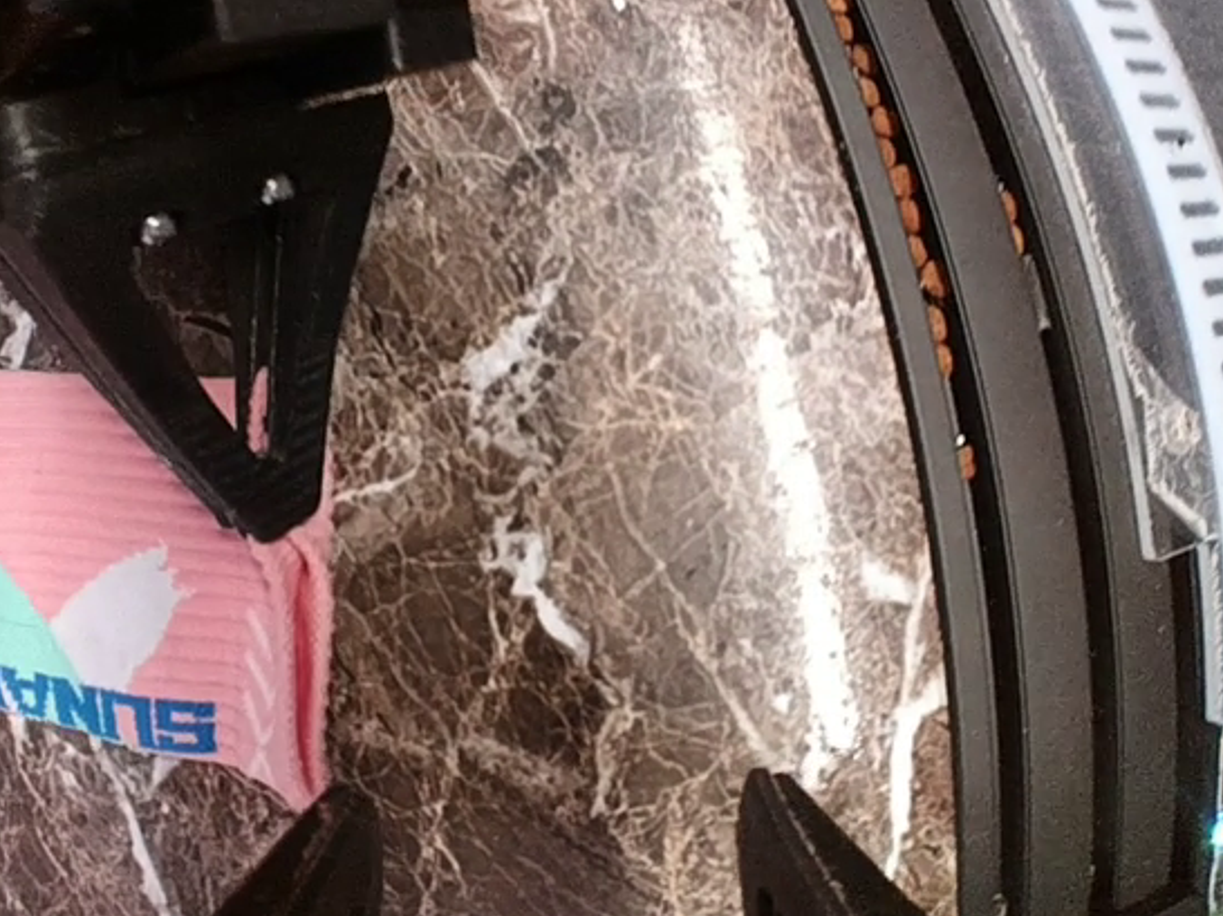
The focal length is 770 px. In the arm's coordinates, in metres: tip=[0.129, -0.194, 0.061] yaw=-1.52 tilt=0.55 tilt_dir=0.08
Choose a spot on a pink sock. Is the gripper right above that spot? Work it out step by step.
Pink sock: pixel (36, 574)
Where the gripper would land: (566, 716)
Offset right in the picture ≈ -0.120 m
Offset up in the picture ≈ 0.026 m
Picture right, in the arm's axes = (cos(yaw), sin(yaw)) = (cos(-1.52), sin(-1.52)) = (0.051, -0.999)
Picture up, in the arm's axes = (-sin(yaw), cos(yaw)) = (0.999, 0.051)
Move = offset right * picture right + offset up * picture up = -0.120 * (0.051, -0.999) + 0.026 * (0.999, 0.051) = (0.020, 0.121) m
Goal = tip + move = (0.129, -0.194) + (0.020, 0.121) = (0.149, -0.073) m
Length of the move = sqrt(0.020^2 + 0.121^2) = 0.123 m
Lined up (within 0.02 m)? 0.123 >= 0.02, so no
